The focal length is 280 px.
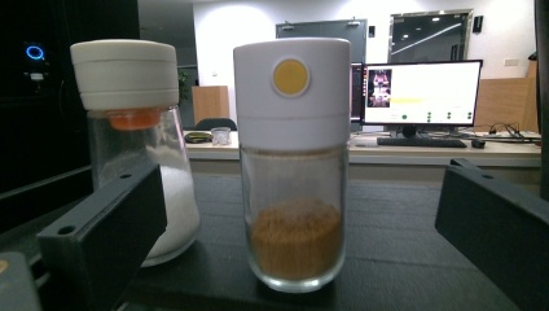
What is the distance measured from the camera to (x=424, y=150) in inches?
53.48

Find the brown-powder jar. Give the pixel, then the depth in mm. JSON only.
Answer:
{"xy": [291, 161], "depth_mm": 133}

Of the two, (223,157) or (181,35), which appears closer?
(223,157)

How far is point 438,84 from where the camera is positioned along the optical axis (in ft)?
4.882

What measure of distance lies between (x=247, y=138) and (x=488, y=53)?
15.111 feet

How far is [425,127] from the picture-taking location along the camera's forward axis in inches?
62.49

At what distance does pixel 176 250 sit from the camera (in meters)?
0.193

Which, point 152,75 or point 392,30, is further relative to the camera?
point 392,30

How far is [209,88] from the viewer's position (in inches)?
166.68

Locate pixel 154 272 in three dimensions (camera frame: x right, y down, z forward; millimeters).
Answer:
(-76, 75, 180)

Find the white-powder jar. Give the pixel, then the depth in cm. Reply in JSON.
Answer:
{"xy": [139, 149], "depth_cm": 16.8}

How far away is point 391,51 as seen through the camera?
3.693 meters

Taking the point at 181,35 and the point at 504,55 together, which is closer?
the point at 504,55

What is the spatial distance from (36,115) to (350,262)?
151.4cm

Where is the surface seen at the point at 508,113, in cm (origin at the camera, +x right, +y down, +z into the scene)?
(262.3, -47.8, 311.2)

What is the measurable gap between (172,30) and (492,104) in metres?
4.614

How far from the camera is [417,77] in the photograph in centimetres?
151.1

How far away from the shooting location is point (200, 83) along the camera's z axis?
4.549 metres

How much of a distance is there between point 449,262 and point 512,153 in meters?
1.433
